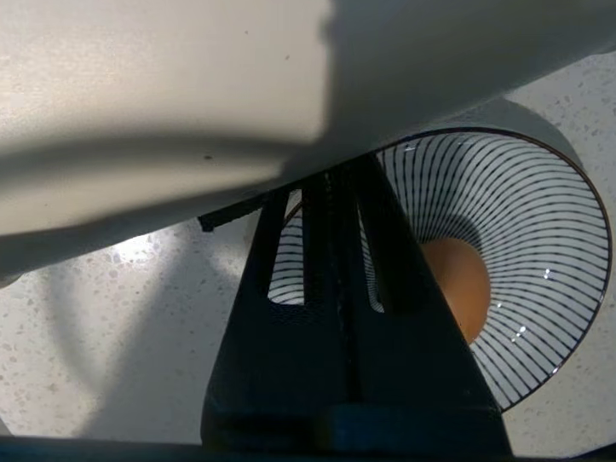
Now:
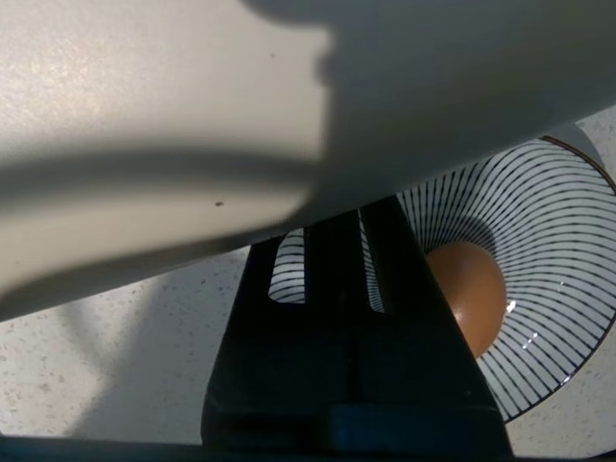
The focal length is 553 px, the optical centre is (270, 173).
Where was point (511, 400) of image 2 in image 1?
[502, 393]
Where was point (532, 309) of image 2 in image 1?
[519, 304]
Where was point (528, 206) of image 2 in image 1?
[511, 204]
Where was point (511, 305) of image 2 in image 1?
[498, 301]
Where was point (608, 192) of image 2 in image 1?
[584, 187]
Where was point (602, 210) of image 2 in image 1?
[581, 206]
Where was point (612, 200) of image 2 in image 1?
[588, 195]
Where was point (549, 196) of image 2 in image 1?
[530, 193]
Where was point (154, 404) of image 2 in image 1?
[158, 403]
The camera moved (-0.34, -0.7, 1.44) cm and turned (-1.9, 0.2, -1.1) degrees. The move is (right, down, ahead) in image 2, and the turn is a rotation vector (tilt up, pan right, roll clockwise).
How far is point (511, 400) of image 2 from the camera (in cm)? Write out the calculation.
Match in image 1: (502, 393)
Lens distortion: small
Without the rotation = (502, 393) rotated by (1.9, -0.2, 1.1) degrees = (493, 376)
Shift in y = 376 − 400 = -24 px
Pixels from centre = 376 − 173 = 203 px
Depth = (focal length × move down − pixels from centre × move ahead) / shift = (553 × (-0.7) − 203 × 1.44) / (-24) = (-387.1 − 292.32) / (-24) = -679.42 / (-24) = 28.3 cm
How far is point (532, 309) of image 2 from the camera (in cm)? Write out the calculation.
Match in image 1: (519, 304)
Lens distortion: small
Without the rotation = (519, 304) rotated by (1.9, -0.2, 1.1) degrees = (512, 289)
Shift in x = 512 − 532 = -20 px
Pixels from centre = 512 − 270 = 242 px
Depth = (focal length × move right − pixels from centre × move ahead) / shift = (553 × (-0.34) − 242 × 1.44) / (-20) = (-188.02 − 348.48) / (-20) = -536.5 / (-20) = 26.8 cm
